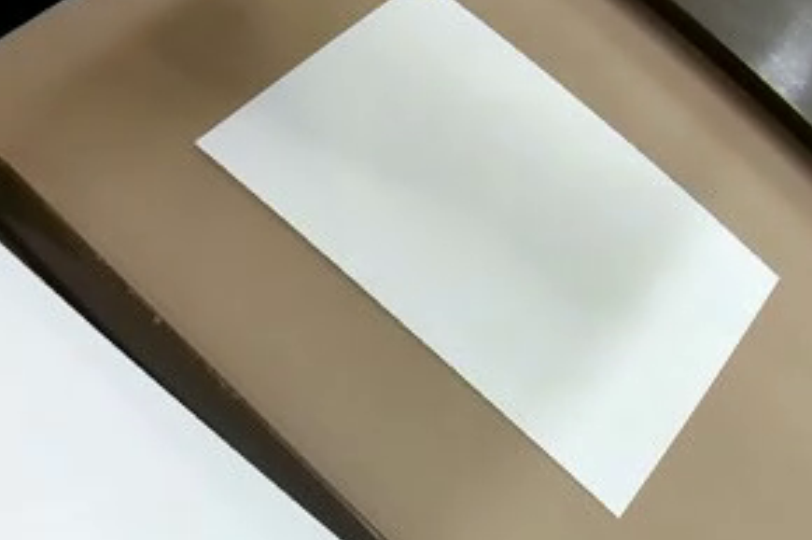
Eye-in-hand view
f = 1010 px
- the white sheet near (438, 166) depth (from camera) (cm): 55.3
- longest extent of the white sheet near (438, 166) (cm): 29.4
